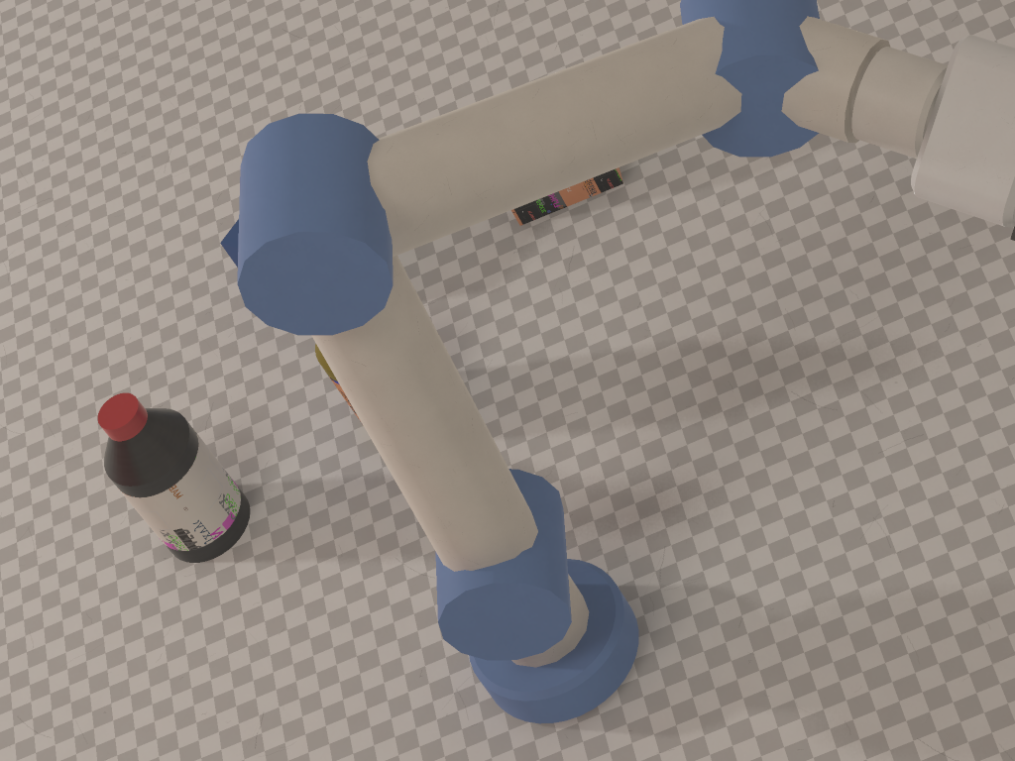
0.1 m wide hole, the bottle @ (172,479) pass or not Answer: yep
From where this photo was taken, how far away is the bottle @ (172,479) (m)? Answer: 1.85
